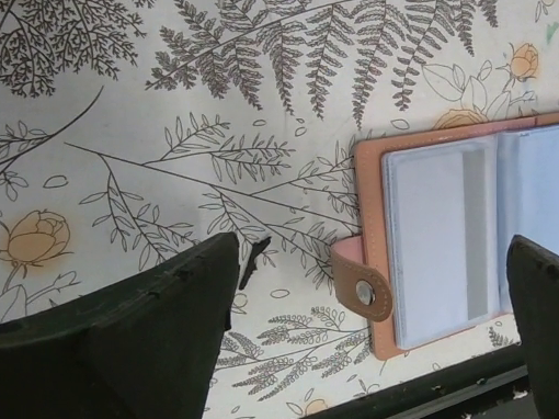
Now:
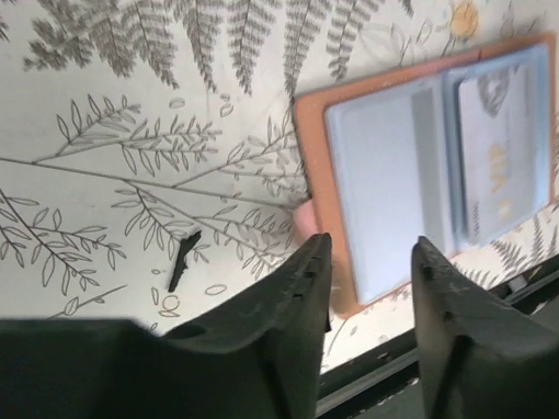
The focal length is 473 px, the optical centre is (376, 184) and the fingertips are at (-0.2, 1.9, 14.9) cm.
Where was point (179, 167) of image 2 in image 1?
[256, 177]
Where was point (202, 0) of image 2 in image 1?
[286, 37]
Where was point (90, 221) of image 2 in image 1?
[181, 218]
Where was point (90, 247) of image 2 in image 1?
[178, 240]
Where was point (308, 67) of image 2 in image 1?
[375, 97]
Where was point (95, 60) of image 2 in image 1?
[198, 84]
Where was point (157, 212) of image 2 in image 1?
[235, 216]
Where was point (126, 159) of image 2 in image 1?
[214, 167]
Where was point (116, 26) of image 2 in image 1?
[217, 57]
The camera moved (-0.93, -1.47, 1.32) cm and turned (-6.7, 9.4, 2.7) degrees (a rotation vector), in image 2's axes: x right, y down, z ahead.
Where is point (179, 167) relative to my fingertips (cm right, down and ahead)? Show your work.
Match in image 1: (256, 177)
Lens distortion: small
Without the rotation = (256, 177) rotated by (6.7, -9.4, -2.7) degrees = (166, 127)
Shift in y = 127 - 167 = -40 px
Pixels from centre = 127 - 184 = -57 px
Depth = (focal length * move down - pixels from centre * move ahead) / shift = (473 * (-1.47) - (-57) * 1.32) / (-40) = (-695.31 - (-75.24)) / (-40) = -620.07 / (-40) = 15.5 cm
Right of the camera = (x - centre x) * depth / focal length = (179 - 376) * 15.5 / 473 = -6.5 cm
Down from the camera = (y - centre y) * depth / focal length = (167 - 184) * 15.5 / 473 = -0.6 cm
Offset = (right, down, depth) - fingertips = (-6.5, -0.6, 15.5) - (-0.2, 1.9, 14.9) = (-6.3, -2.5, 0.6) cm
If I closed now, would that point be between the fingertips? no
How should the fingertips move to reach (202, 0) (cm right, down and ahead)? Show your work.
Match in image 1: (286, 37)
Lens distortion: small
Without the rotation = (286, 37) rotated by (6.7, -9.4, -2.7) degrees = (187, -29)
Shift in y = -29 - 0 = -29 px
Pixels from centre = -29 - 184 = -213 px
Depth = (focal length * move down - pixels from centre * move ahead) / shift = (473 * (-1.47) - (-213) * 1.32) / (-29) = (-695.31 - (-281.16)) / (-29) = -414.15 / (-29) = 14.3 cm
Right of the camera = (x - centre x) * depth / focal length = (202 - 376) * 14.3 / 473 = -5.3 cm
Down from the camera = (y - centre y) * depth / focal length = (0 - 184) * 14.3 / 473 = -5.6 cm
Offset = (right, down, depth) - fingertips = (-5.3, -5.6, 14.3) - (-0.2, 1.9, 14.9) = (-5.1, -7.5, -0.6) cm
If I closed now, would that point be between the fingertips? no
